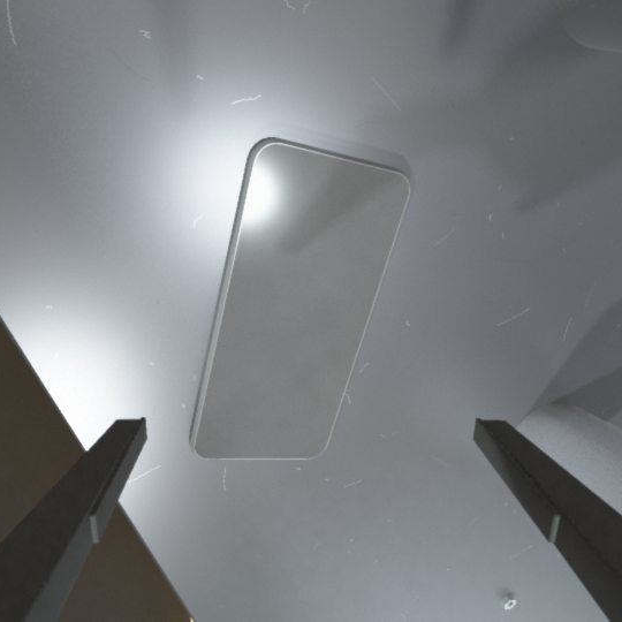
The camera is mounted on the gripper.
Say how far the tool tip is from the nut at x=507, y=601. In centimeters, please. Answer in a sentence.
The gap between the jaw tips and the nut at x=507, y=601 is about 36.5 centimeters.
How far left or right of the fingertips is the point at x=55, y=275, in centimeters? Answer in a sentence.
Compared with the fingertips, the point at x=55, y=275 sits off to the side by 9.3 centimeters to the left.
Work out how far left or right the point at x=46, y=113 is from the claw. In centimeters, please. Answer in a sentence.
Taken left-right from the claw, the point at x=46, y=113 is located 8.6 centimeters to the left.
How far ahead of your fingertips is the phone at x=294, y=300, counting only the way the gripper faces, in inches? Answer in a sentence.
The approach-axis offset between the TCP and the phone at x=294, y=300 is 3.6 inches.
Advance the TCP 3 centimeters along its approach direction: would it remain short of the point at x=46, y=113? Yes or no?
Yes.
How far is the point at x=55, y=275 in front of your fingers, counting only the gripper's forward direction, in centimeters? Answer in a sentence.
The remaining forward travel before the fingers are even with the point at x=55, y=275 is 7.2 centimeters.
